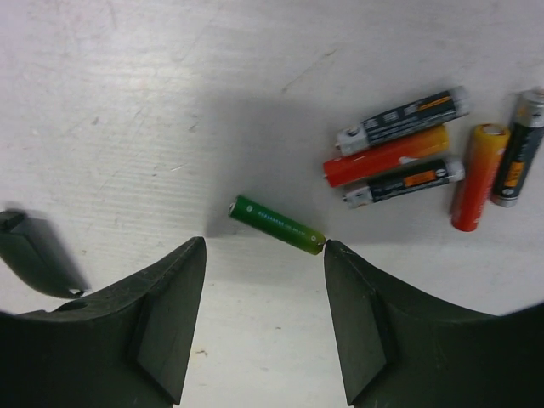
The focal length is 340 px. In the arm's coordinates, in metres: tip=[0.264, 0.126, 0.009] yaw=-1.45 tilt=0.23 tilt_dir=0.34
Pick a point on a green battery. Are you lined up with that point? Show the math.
Green battery: pixel (277, 226)
Spot straight below the gripper: (264, 236)
Gap right in the picture ≈ 0.006 m
Gap up in the picture ≈ 0.011 m
Picture right, in the arm's axes = (cos(yaw), sin(yaw)) = (cos(-1.45), sin(-1.45)) = (0.121, -0.993)
Picture up, in the arm's axes = (-sin(yaw), cos(yaw)) = (0.993, 0.121)
Move = gap right × picture right + gap up × picture up = 0.006 × (0.121, -0.993) + 0.011 × (0.993, 0.121) = (0.012, -0.005) m
Target = tip + move = (0.264, 0.126) + (0.012, -0.005) = (0.276, 0.121) m
Distance to move = √(0.012² + (-0.005)²) = 0.013 m
Lined up (within 0.02 m)? 0.013 < 0.02, so yes
